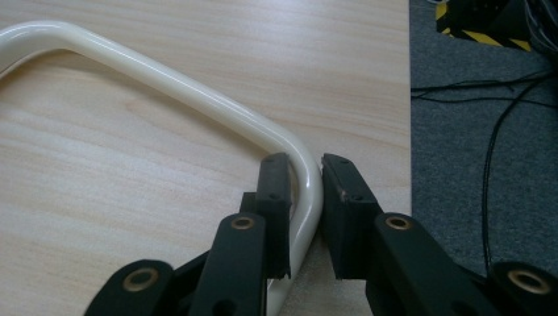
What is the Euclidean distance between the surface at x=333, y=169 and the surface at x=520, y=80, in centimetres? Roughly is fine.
I get 138 cm.
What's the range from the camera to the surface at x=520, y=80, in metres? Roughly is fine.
1.08 m or so.
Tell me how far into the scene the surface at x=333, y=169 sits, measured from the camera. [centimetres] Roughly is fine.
Roughly 9 cm.
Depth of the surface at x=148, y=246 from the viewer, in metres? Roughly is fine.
Close to 0.11 m.
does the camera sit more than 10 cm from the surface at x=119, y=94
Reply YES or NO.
YES
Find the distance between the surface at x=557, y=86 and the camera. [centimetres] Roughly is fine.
I'd estimate 108 cm.
